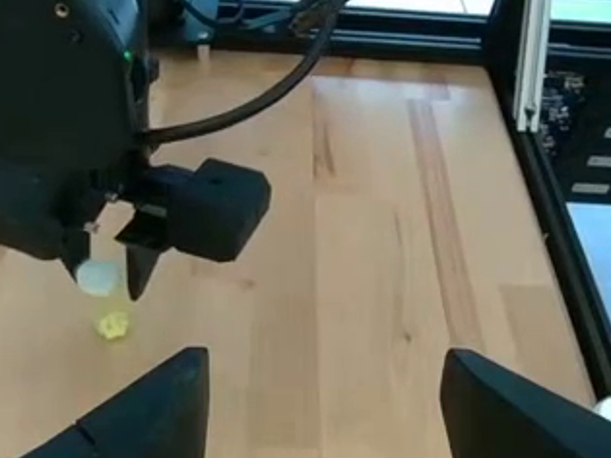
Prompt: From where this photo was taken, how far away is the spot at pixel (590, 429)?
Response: 2.9 inches

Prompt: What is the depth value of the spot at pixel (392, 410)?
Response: 16.0 inches

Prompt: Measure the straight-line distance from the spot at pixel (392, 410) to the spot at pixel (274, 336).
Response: 3.7 inches

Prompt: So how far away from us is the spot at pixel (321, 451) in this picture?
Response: 15.1 inches

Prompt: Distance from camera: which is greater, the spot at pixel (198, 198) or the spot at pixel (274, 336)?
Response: the spot at pixel (274, 336)

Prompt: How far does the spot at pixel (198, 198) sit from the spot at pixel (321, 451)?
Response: 7.0 inches

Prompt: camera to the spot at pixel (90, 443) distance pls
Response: 2.7 inches

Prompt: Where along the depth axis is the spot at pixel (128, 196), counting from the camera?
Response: 12.7 inches

